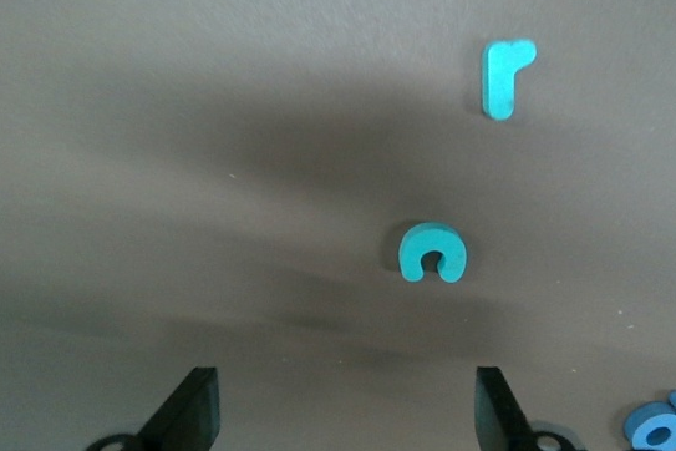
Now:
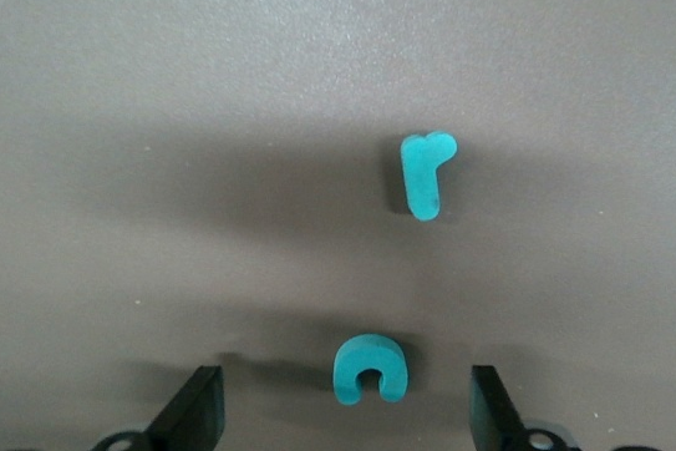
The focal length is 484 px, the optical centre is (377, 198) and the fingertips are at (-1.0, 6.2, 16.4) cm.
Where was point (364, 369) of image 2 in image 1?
[428, 251]
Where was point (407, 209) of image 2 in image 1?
[485, 108]
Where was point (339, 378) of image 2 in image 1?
[405, 257]
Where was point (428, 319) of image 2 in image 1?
[489, 213]
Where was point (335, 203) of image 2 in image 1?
[420, 98]
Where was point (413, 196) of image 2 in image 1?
[492, 96]
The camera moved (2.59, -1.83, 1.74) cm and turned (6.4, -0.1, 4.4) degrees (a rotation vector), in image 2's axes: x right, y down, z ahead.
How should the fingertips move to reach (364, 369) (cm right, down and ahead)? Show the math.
In image 1: (428, 251)
Lens distortion: small
Corrected for the turn = (428, 251) rotated by (-6.4, 0.1, -4.4) degrees = (436, 302)
Parallax in x = 436 - 364 = 72 px
Pixels from centre = 436 - 377 = 59 px
Depth = (focal length * move right - pixels from centre * move ahead) / parallax = (484 * 2.59 - 59 * 1.74) / 72 = (1253.56 - 102.66) / 72 = 1150.9 / 72 = 16.0 cm
Right of the camera = (x - centre x) * depth / focal length = (364 - 377) * 16.0 / 484 = -0.4 cm
Down from the camera = (y - centre y) * depth / focal length = (369 - 198) * 16.0 / 484 = 5.7 cm
From the fingertips = (right, down, depth) - fingertips = (-0.4, 5.7, 16.0) - (-1.0, 6.2, 16.4) = (0.6, -0.5, -0.4) cm
Between the fingers? yes
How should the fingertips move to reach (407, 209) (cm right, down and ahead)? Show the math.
In image 1: (485, 108)
Lens distortion: small
Corrected for the turn = (485, 108) rotated by (-6.4, 0.1, -4.4) degrees = (479, 155)
Parallax in x = 479 - 407 = 72 px
Pixels from centre = 479 - 377 = 102 px
Depth = (focal length * move right - pixels from centre * move ahead) / parallax = (484 * 2.59 - 102 * 1.74) / 72 = (1253.56 - 177.48) / 72 = 1076.08 / 72 = 14.9 cm
Right of the camera = (x - centre x) * depth / focal length = (407 - 377) * 14.9 / 484 = 0.9 cm
Down from the camera = (y - centre y) * depth / focal length = (209 - 198) * 14.9 / 484 = 0.3 cm
From the fingertips = (right, down, depth) - fingertips = (0.9, 0.3, 14.9) - (-1.0, 6.2, 16.4) = (1.9, -5.9, -1.5) cm
Between the fingers? no
